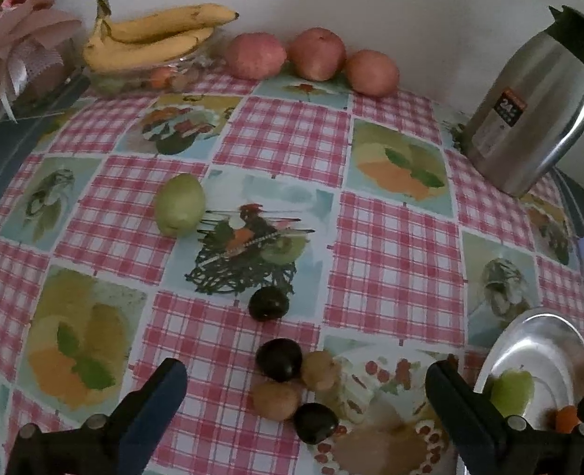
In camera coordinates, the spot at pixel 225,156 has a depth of 26.6 centimetres.
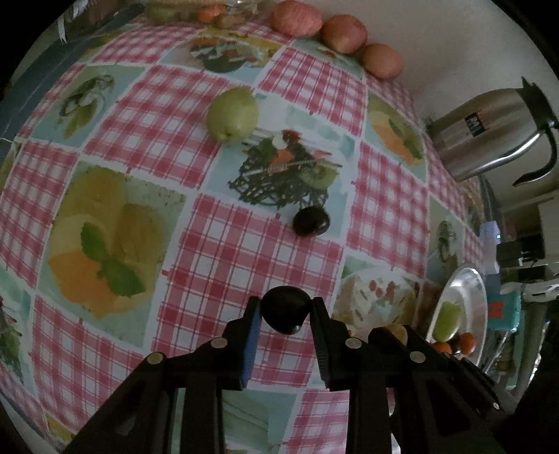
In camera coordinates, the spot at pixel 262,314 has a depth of 12.0 centimetres.
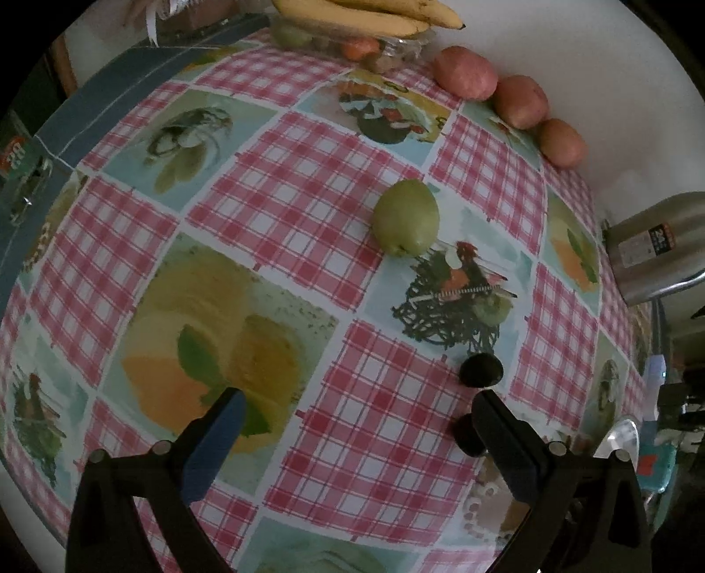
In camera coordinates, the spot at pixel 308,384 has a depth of 14.0 centimetres.
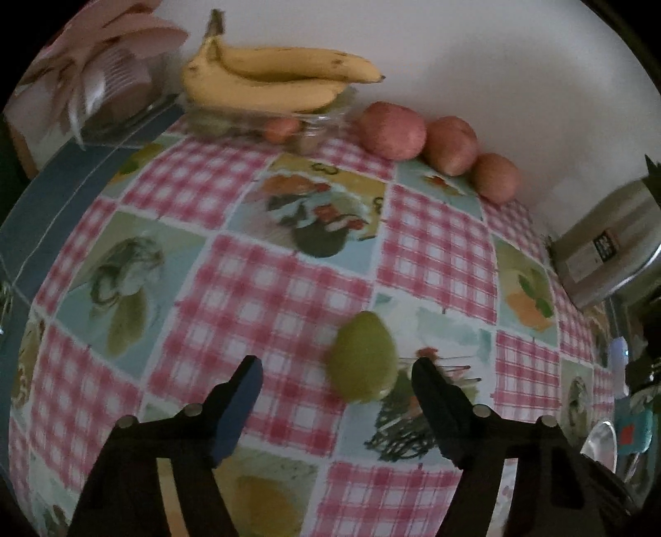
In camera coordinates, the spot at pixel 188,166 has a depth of 19.8 centimetres.
